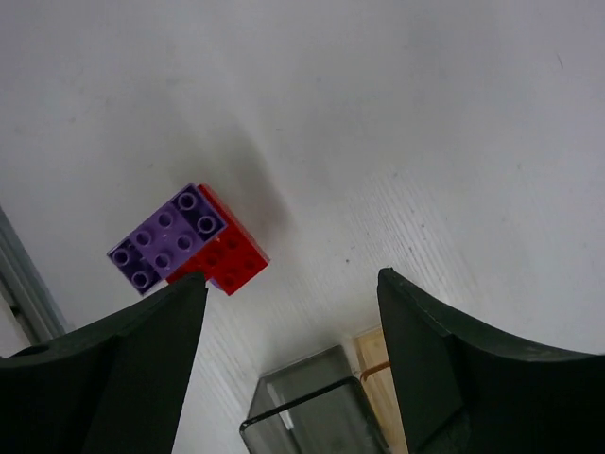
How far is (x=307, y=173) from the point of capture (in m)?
0.278

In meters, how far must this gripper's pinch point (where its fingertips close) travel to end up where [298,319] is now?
0.147

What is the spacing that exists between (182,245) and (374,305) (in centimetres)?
15.4

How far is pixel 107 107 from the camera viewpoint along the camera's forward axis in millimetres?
273

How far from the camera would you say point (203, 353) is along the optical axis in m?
0.289

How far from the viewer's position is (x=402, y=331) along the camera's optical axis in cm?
11.1

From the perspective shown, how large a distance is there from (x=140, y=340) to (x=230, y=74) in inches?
9.03

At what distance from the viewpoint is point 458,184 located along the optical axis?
27.9cm

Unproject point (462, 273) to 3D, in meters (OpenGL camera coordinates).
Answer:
(0.121, -0.034, -0.285)

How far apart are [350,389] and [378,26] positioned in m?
0.249

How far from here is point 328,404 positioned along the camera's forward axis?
22.6cm

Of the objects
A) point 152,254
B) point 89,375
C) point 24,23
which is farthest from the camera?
point 24,23

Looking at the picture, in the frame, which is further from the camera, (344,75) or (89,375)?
(344,75)

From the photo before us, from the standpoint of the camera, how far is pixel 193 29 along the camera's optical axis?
0.882 feet

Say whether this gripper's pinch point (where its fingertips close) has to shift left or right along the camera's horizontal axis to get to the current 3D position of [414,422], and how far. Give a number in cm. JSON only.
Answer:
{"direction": "right", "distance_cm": 3.5}

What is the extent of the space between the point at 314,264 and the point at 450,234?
0.105 m

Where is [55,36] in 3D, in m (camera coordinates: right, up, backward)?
(-0.181, 0.141, -0.269)

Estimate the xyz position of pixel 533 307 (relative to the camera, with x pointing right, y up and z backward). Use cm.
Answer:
(17.8, -6.1, -28.7)

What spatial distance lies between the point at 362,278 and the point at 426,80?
15.4cm

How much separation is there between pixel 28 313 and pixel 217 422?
0.169m

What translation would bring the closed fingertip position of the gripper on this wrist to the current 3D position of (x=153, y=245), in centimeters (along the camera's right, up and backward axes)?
(-7.6, 1.1, -5.3)

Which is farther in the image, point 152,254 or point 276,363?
point 276,363

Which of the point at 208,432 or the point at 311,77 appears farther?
the point at 208,432

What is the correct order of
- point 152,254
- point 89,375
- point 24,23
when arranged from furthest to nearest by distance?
point 24,23 → point 152,254 → point 89,375

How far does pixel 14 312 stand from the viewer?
11.19 inches

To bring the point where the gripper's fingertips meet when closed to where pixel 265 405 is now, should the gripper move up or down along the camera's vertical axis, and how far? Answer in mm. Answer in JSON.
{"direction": "down", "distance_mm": 93}

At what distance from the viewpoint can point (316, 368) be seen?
0.265 meters
